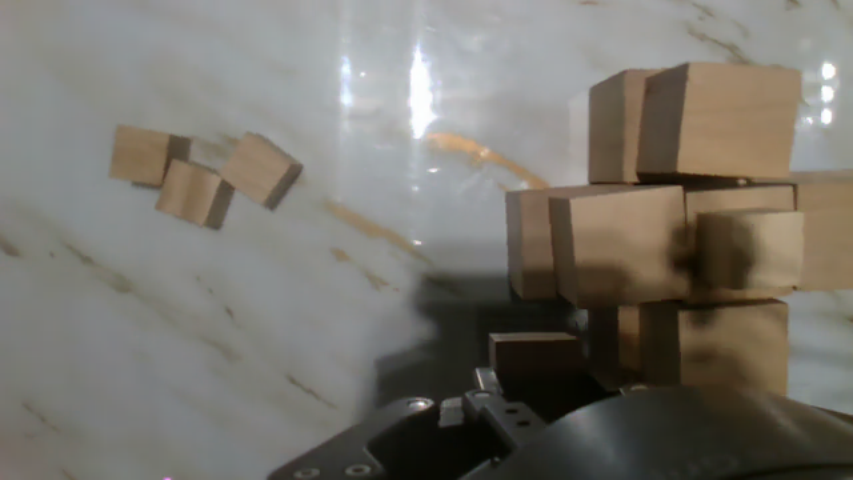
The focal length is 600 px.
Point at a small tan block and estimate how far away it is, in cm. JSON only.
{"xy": [196, 194], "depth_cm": 33.7}
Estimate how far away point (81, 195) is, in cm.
36.4
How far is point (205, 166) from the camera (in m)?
0.364
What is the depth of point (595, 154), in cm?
35.4
